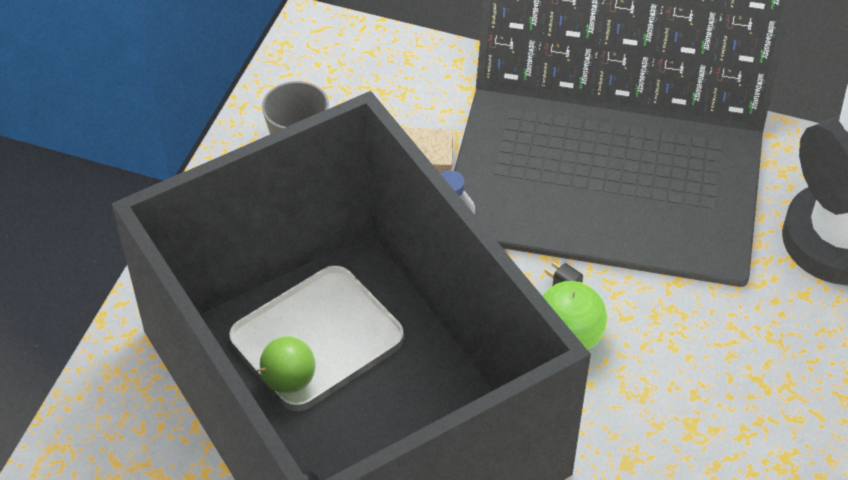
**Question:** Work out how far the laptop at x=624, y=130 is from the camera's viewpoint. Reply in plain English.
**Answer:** Measured from the camera, the laptop at x=624, y=130 is 1.83m away.

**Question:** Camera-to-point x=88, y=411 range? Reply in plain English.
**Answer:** The z-distance from the camera to point x=88, y=411 is 1.59m.

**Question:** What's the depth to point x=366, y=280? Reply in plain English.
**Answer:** Point x=366, y=280 sits 1.70m from the camera.

